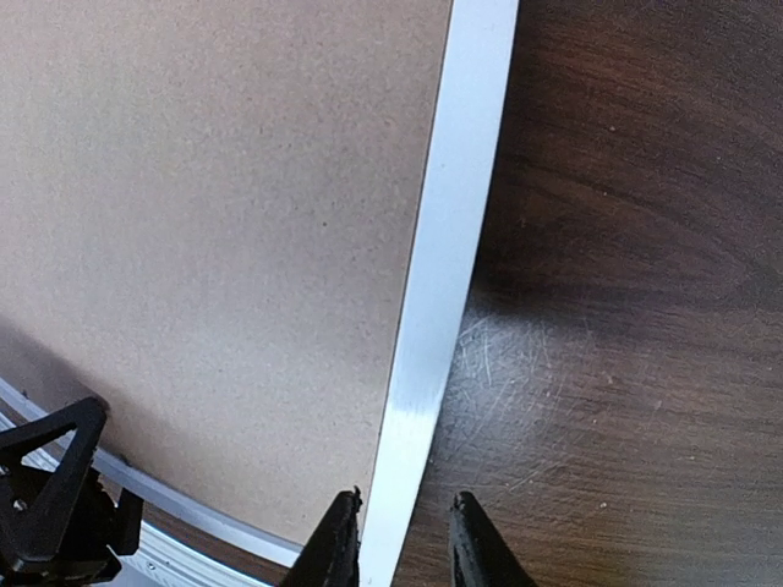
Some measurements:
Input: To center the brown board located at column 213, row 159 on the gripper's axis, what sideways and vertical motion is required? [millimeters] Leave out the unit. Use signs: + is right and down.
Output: (-64, -77)
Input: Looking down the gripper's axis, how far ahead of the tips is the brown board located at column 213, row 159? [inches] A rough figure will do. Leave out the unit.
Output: 3
